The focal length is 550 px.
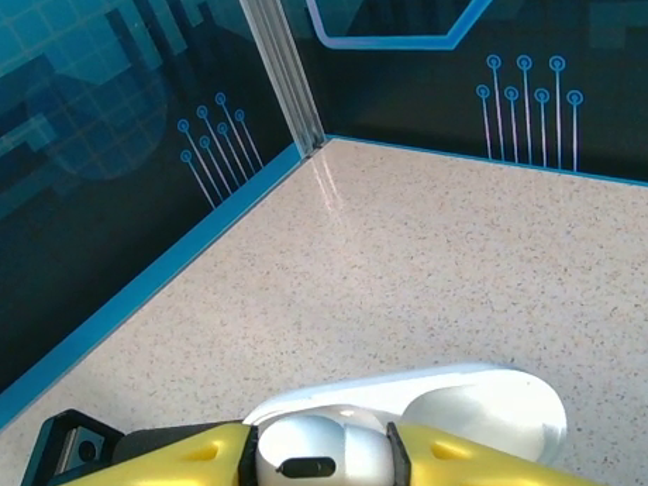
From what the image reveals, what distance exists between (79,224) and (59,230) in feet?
0.083

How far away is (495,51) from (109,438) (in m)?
0.613

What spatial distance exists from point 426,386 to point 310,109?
2.765ft

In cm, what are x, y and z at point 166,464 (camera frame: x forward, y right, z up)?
(7.4, -2.1, -3.0)

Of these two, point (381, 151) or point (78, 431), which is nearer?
point (78, 431)

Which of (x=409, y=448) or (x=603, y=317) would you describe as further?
(x=603, y=317)

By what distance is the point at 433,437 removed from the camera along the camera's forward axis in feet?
0.270

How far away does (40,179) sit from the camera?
64.6 centimetres

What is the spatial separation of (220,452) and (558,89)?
2.093 feet

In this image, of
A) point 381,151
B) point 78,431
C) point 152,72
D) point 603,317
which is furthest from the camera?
point 381,151

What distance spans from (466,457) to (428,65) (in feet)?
2.278

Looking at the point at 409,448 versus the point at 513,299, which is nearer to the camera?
the point at 409,448

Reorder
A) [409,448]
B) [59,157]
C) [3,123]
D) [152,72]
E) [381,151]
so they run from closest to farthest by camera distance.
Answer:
1. [409,448]
2. [3,123]
3. [59,157]
4. [152,72]
5. [381,151]

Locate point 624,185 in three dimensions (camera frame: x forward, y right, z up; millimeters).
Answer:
(605, 329, 63)

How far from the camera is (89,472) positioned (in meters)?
0.145

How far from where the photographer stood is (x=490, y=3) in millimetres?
604

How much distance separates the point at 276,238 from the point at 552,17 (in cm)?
40.4

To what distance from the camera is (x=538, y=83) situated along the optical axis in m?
0.628

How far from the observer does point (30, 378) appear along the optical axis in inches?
26.44

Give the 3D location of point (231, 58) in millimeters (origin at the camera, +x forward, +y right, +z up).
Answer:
(806, -135, 270)

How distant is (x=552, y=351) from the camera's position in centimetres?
47.5

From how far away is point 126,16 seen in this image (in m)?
0.678

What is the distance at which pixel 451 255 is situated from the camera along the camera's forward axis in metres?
0.602
